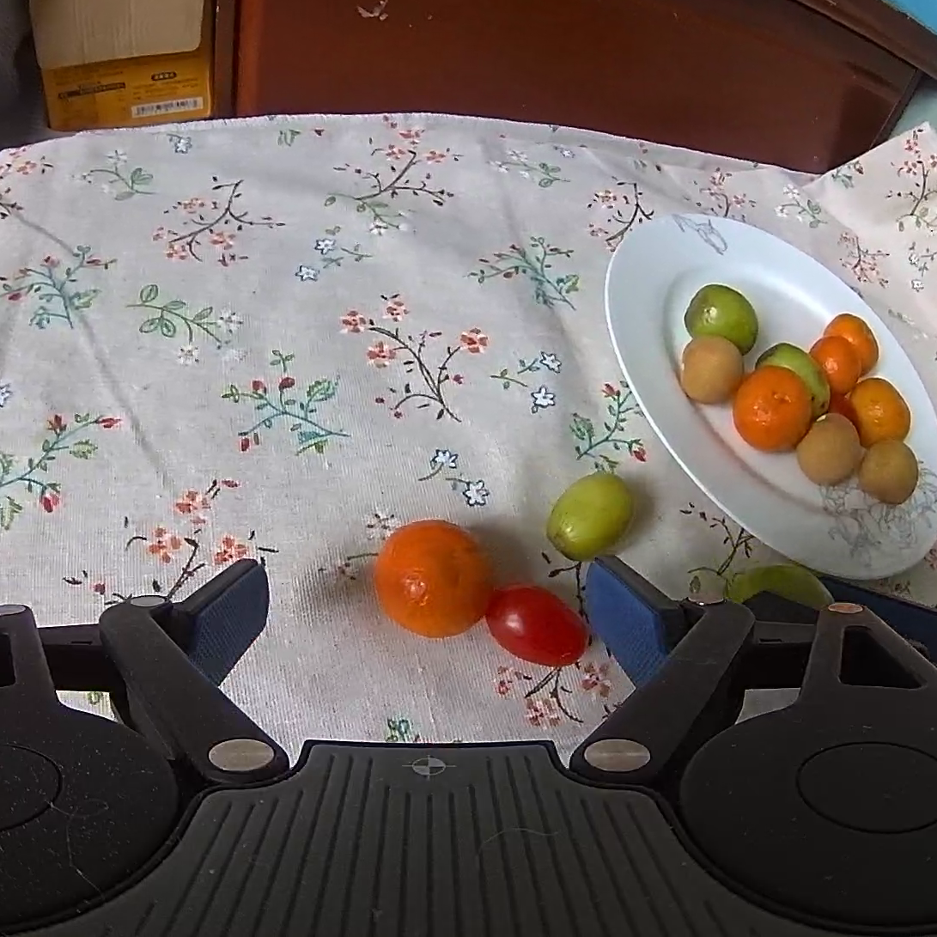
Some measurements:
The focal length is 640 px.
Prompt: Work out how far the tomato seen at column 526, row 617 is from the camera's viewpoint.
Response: about 17 centimetres

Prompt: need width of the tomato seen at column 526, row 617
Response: about 2 centimetres

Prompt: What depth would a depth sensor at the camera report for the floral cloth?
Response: about 22 centimetres

